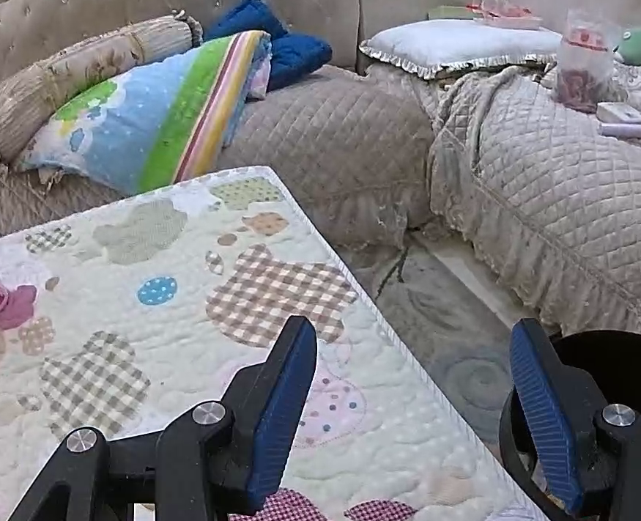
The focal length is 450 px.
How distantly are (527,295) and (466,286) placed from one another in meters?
0.192

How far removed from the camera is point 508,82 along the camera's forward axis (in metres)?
1.154

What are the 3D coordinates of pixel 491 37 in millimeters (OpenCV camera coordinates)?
(550, -745, 1297)

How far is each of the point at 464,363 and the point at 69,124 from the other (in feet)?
3.402

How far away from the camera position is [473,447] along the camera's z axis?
0.885 ft

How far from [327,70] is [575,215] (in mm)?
969

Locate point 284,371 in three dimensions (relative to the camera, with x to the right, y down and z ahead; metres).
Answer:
(-0.009, 0.024, 0.099)

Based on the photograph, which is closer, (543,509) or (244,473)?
(244,473)

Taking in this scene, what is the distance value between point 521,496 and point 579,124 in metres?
0.925

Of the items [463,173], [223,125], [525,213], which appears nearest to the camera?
[525,213]

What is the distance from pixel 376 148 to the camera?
44.59 inches

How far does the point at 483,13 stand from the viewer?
1.369 meters

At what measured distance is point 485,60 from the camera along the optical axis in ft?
4.070

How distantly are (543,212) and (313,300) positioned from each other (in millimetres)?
665

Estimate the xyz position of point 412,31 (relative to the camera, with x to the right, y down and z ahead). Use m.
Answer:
(0.305, -0.817, 1.442)

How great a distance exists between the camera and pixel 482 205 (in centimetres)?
106.4

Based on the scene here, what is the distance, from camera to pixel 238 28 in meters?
1.261

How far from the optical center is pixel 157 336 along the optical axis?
368 millimetres

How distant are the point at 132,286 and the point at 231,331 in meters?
0.129

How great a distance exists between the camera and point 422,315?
105.4cm

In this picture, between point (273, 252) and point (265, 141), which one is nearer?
point (273, 252)

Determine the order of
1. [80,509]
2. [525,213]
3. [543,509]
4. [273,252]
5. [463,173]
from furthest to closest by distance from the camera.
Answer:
[463,173] > [525,213] > [273,252] > [543,509] > [80,509]
